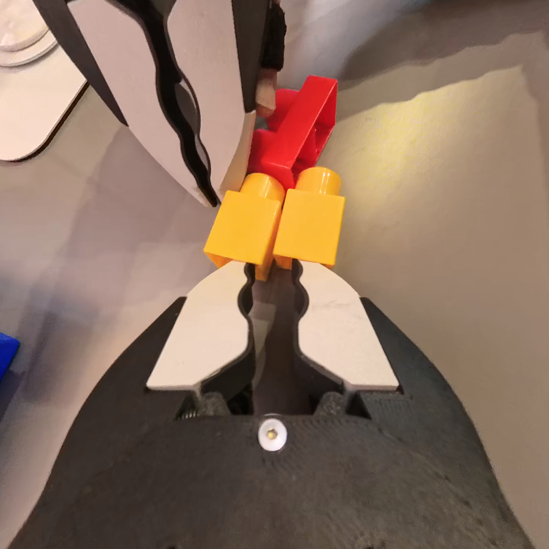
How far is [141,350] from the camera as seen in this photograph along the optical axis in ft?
0.23

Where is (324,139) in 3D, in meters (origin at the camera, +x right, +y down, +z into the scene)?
(0.034, -0.092, 0.156)

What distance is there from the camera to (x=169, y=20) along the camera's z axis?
3.35 inches

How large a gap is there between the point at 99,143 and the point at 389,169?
0.22 m

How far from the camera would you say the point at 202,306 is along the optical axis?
0.09 m

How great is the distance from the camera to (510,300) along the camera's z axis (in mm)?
133

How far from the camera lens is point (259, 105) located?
111 millimetres

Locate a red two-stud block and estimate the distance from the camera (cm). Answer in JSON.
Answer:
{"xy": [297, 130], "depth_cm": 13.0}

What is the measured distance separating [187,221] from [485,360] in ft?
0.66

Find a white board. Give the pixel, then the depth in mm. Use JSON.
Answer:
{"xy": [29, 104], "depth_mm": 187}

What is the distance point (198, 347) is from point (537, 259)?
0.19m

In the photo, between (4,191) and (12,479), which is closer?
(12,479)

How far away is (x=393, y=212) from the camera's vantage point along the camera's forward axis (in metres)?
0.15

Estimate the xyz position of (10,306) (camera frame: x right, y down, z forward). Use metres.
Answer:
(-0.181, 0.022, 0.158)

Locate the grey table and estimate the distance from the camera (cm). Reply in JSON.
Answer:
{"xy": [445, 267], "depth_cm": 14.0}

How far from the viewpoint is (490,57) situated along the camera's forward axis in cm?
16.4

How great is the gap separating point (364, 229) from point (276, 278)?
65 mm

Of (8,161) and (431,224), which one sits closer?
(431,224)

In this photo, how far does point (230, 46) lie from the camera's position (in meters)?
0.09

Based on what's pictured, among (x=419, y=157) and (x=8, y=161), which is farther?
(x=8, y=161)
